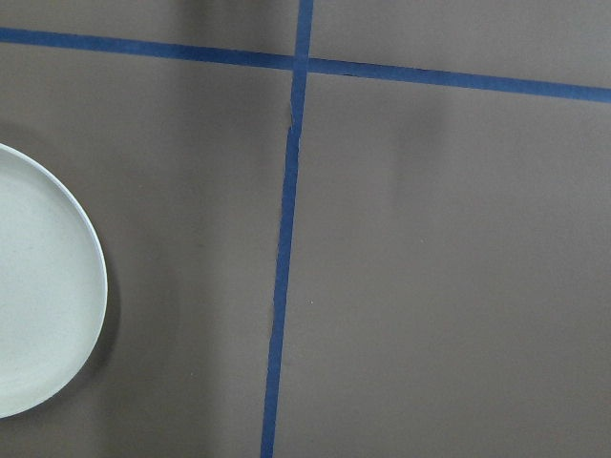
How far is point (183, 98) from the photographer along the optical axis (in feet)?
1.042

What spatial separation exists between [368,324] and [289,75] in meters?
0.196

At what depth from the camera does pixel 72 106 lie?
31.6cm

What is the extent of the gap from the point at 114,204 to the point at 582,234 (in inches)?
14.04

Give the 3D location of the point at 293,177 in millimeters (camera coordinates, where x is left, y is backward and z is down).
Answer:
(10, -327, -37)

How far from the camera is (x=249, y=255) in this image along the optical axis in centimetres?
33.3

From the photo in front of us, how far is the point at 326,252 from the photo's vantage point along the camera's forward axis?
0.335 metres

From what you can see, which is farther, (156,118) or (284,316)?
(284,316)

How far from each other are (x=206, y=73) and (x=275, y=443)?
0.288m

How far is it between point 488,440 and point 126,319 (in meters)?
0.304

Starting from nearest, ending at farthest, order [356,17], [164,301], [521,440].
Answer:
1. [356,17]
2. [164,301]
3. [521,440]

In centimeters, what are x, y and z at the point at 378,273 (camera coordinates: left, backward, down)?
(-5.5, -33.8, 3.5)

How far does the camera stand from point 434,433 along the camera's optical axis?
355mm

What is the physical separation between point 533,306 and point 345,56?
0.787 feet

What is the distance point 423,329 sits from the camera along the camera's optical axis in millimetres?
345

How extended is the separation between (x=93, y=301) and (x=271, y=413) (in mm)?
160

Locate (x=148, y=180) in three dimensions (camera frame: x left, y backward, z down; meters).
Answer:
(0.116, -0.325, -0.034)

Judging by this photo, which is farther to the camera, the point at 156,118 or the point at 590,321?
the point at 590,321

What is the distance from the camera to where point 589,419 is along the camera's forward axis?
0.359 m

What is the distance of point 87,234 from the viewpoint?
31.4 centimetres

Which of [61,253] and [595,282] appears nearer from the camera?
[61,253]

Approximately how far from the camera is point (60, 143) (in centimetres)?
32.0

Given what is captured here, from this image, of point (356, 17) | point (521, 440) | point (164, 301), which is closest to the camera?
point (356, 17)
